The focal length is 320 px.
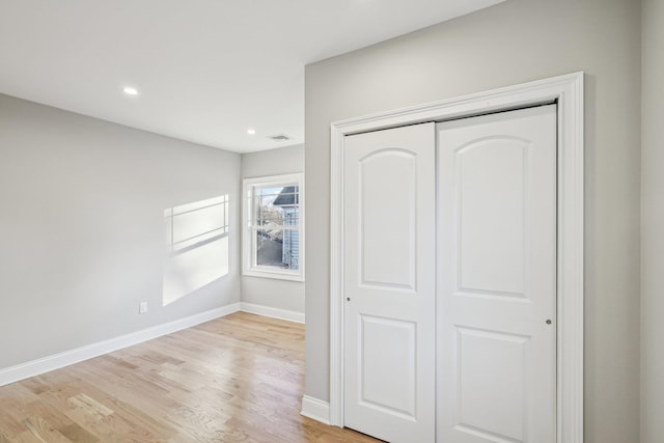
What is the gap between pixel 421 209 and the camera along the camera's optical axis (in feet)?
6.47

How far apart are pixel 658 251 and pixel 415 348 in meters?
1.25

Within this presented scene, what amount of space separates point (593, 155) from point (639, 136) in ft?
0.58

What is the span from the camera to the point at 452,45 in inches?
74.0

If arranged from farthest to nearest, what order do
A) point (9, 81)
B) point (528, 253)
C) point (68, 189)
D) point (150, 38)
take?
point (68, 189) > point (9, 81) > point (150, 38) > point (528, 253)

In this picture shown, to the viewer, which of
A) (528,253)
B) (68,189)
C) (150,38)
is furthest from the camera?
(68,189)

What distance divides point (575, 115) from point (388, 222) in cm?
109

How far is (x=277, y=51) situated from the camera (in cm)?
222

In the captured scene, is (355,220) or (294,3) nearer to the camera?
(294,3)

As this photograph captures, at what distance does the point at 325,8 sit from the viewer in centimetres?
179

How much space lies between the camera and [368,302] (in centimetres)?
215

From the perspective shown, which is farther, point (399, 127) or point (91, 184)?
point (91, 184)

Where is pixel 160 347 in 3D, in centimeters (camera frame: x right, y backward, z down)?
(-199, -374, 145)

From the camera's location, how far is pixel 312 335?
2359 millimetres

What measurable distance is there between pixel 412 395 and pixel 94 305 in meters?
3.41

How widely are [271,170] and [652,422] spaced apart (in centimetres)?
458

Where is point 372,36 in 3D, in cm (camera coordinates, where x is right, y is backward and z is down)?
(26, -205, -117)

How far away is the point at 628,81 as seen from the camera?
148 centimetres

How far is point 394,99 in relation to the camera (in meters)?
2.06

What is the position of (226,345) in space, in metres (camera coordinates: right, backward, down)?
(-1.23, -3.78, 1.46)

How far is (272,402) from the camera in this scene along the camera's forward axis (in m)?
2.57

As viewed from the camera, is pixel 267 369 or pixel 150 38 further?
pixel 267 369

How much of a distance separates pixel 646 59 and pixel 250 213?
15.7ft
